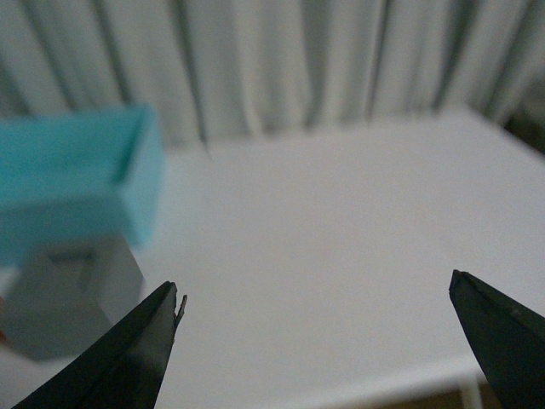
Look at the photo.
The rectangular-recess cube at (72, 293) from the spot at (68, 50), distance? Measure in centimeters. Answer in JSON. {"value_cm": 39.7}
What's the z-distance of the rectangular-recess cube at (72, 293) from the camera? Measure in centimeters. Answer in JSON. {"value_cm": 31.7}
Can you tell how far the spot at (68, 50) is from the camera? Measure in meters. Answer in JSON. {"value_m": 0.514}
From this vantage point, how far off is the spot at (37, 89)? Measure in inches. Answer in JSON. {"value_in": 21.0}
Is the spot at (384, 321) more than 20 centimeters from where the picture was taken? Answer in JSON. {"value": true}
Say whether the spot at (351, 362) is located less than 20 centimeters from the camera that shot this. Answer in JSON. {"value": false}
